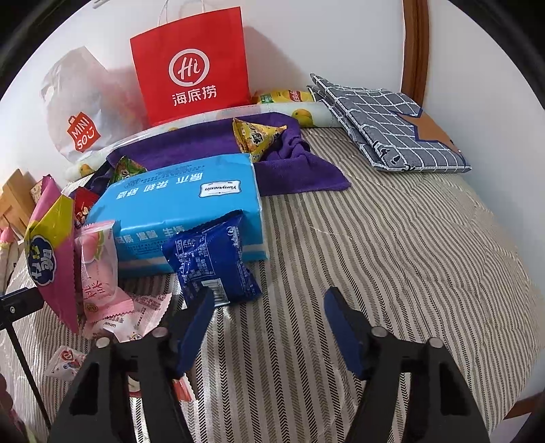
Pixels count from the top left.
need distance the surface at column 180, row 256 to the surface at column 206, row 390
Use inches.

~3 inches

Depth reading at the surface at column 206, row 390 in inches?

~4 inches

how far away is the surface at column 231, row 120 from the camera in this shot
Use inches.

~13 inches

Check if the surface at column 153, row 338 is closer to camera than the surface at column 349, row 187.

yes

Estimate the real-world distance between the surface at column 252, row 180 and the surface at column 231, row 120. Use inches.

~10 inches

